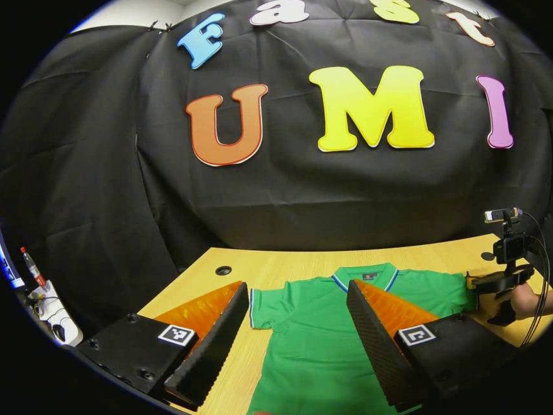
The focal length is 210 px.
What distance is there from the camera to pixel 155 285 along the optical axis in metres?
0.708

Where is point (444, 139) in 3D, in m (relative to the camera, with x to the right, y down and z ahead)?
(0.472, -0.220, 0.410)

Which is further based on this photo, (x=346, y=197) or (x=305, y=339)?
(x=346, y=197)

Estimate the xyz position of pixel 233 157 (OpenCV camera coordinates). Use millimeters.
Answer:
(-140, -180, 631)

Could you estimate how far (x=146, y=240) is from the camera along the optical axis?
695 mm

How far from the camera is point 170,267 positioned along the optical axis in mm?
775

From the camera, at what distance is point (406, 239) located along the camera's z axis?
1.815 feet

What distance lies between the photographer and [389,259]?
1.636ft

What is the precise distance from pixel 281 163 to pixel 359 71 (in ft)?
1.294

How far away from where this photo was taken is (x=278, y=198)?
0.625 m

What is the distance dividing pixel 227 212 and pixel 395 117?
0.621m

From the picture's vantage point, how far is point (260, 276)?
536 mm

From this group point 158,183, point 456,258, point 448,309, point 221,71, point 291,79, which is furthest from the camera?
point 158,183

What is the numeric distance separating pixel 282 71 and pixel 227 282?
2.357 feet

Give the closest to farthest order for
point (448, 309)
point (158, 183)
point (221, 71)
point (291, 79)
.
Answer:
1. point (448, 309)
2. point (291, 79)
3. point (221, 71)
4. point (158, 183)

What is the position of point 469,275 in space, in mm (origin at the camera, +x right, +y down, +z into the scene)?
(460, 199, 305)

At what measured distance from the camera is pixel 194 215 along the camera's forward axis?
735mm

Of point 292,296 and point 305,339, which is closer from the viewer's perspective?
point 305,339

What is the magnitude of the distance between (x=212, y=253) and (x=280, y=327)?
43.8 centimetres

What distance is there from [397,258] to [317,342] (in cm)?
36.0

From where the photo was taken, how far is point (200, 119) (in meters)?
0.625

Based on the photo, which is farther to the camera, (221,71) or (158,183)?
(158,183)

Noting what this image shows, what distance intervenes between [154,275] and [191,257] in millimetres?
201
